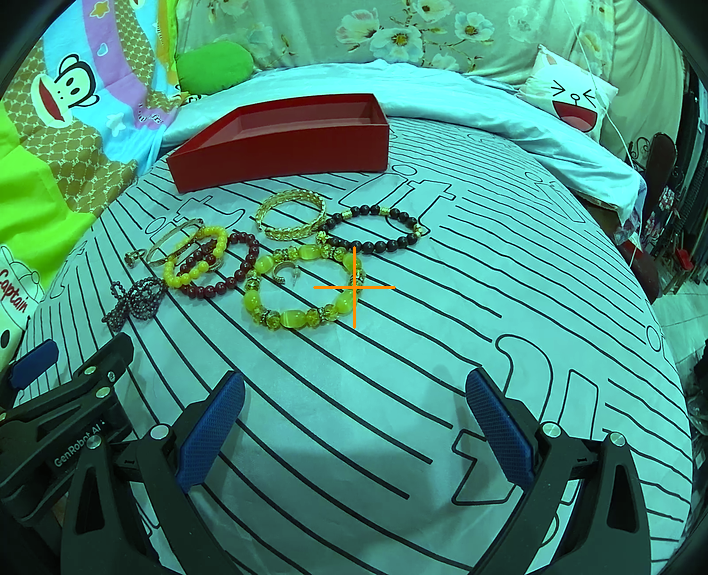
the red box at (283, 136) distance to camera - 8.6 in.
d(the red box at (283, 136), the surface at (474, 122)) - 14.5 in.
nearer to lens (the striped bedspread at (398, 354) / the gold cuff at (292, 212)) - The striped bedspread.
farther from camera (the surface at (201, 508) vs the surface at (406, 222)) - The surface at (406, 222).
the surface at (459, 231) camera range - 7.7 in.
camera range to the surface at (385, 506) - 3.4 in.
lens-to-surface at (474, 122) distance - 15.3 in.
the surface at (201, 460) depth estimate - 2.6 in.
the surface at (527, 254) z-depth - 7.1 in.
